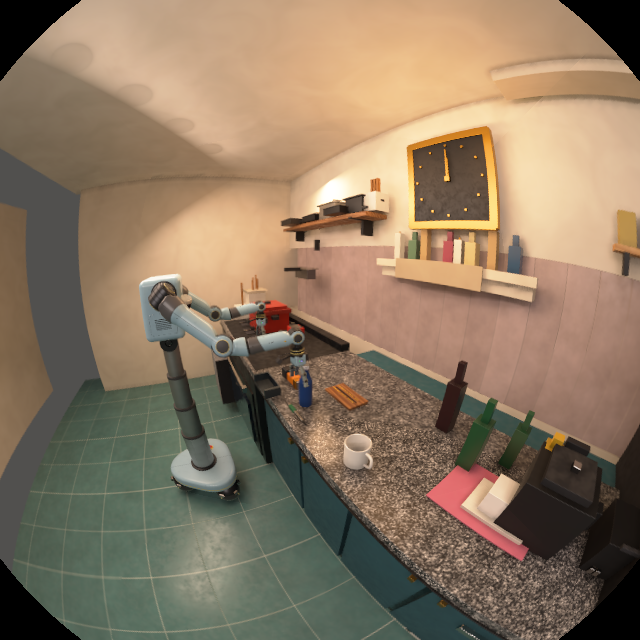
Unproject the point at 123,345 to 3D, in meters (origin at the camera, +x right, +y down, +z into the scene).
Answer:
(-2.550, 0.331, 2.380)

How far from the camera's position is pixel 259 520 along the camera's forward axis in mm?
1175

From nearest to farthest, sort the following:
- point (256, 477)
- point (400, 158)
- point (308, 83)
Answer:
point (308, 83)
point (400, 158)
point (256, 477)

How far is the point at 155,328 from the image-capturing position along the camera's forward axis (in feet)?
3.102

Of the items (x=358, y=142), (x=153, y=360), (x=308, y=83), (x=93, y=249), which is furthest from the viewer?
(x=153, y=360)

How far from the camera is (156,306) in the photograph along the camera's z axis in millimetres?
821

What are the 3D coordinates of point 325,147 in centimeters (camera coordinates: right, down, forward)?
(5.3, -165.6, 189.8)

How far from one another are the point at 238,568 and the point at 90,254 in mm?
3417

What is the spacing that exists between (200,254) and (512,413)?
340.7cm

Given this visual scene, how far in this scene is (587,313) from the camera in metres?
0.620

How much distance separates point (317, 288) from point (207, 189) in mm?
1920

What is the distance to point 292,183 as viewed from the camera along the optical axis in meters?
3.002

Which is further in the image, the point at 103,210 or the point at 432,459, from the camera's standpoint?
the point at 103,210

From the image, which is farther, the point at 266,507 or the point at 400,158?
the point at 400,158

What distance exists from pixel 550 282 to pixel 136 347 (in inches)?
155.68

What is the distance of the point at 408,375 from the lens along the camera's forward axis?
149.9 centimetres

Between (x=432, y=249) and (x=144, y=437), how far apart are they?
298.0 cm

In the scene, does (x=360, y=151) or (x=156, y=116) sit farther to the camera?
(x=360, y=151)

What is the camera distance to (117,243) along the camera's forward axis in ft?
6.829

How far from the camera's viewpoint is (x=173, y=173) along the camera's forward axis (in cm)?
211.2

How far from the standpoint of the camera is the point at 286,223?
2534 millimetres

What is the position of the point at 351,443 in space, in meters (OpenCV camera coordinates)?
(0.116, 0.454, 0.799)

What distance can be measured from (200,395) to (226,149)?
275.5cm
